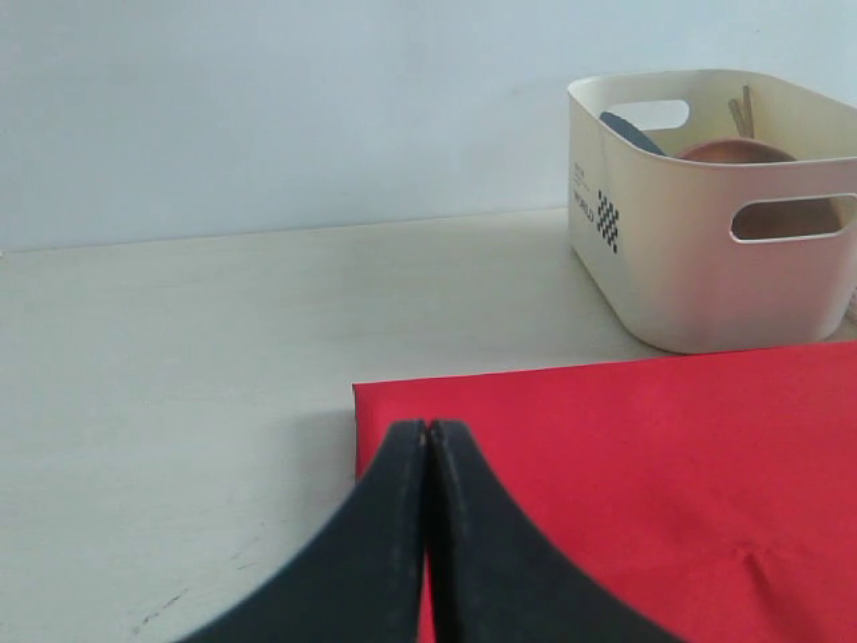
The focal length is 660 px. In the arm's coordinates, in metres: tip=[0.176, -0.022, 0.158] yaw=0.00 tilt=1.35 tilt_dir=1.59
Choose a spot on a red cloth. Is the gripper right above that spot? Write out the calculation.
Red cloth: at (643, 456)
Spot straight below the gripper: below the image
Error right in the image ≈ 0.107 m
Error up in the image ≈ 0.174 m
Image right, in the arm's axes = (cos(yaw), sin(yaw)) = (cos(0.00), sin(0.00)) = (1.000, 0.000)
Image up, in the arm's axes = (-sin(yaw), cos(yaw)) = (0.000, 1.000)
Move = error right × image right + error up × image up = 0.107 × (1.000, 0.000) + 0.174 × (0.000, 1.000) = (0.107, 0.174) m
Goal = tip + move = (0.176, -0.022) + (0.107, 0.174) = (0.283, 0.152) m
Distance to move = √(0.107² + 0.174²) = 0.204 m
Lined up (within 0.02 m)? 0.204 ≥ 0.02, so no
